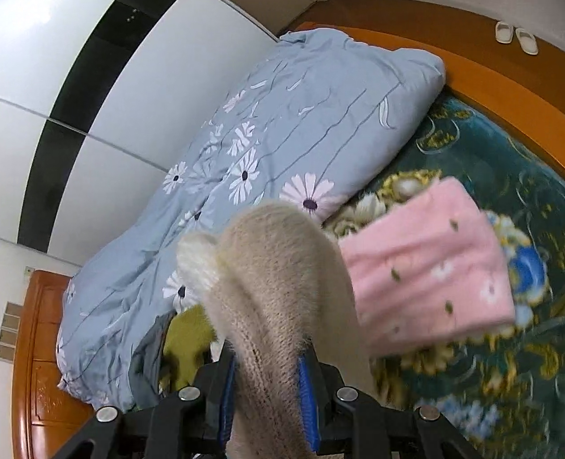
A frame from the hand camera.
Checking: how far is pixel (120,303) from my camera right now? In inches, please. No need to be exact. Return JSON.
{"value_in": 39}
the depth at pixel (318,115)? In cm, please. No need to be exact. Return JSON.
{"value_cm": 61}
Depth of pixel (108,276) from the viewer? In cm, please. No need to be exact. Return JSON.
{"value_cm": 106}
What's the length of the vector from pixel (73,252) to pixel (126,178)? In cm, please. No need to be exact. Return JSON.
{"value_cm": 74}
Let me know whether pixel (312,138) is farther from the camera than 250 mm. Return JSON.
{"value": true}
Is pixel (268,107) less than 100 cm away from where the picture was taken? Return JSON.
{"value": true}
